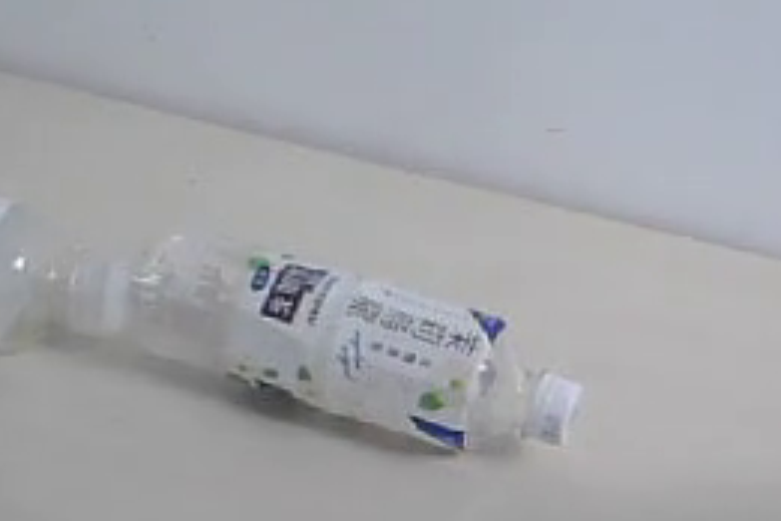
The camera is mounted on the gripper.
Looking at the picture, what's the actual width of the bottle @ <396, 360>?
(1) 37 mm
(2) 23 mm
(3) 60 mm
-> 3
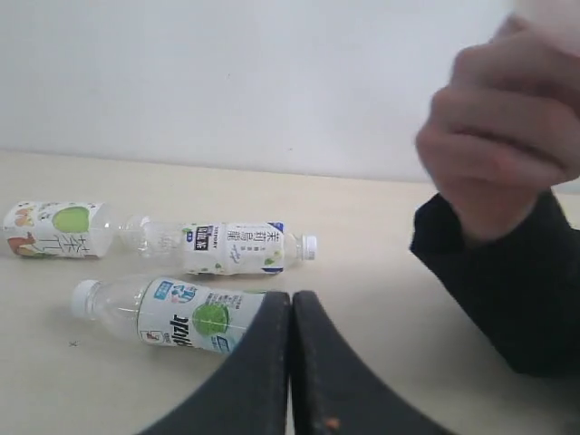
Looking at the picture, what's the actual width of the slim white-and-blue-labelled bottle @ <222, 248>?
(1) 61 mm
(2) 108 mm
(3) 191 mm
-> 1
